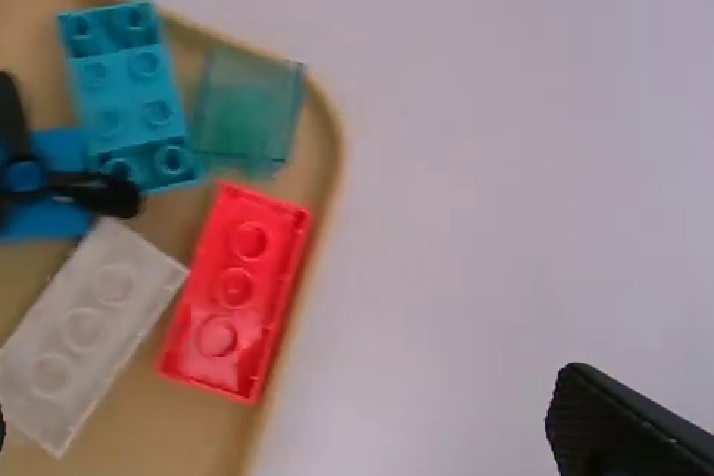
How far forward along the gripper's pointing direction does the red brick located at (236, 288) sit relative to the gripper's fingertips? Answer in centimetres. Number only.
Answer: 8.3
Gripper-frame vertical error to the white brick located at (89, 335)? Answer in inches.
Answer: down 1.7
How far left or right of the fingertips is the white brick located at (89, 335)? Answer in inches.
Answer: left 2.2
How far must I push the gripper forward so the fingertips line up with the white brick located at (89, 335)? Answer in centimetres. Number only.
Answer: 6.6
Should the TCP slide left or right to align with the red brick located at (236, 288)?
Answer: left
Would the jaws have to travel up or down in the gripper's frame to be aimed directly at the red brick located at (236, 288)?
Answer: down
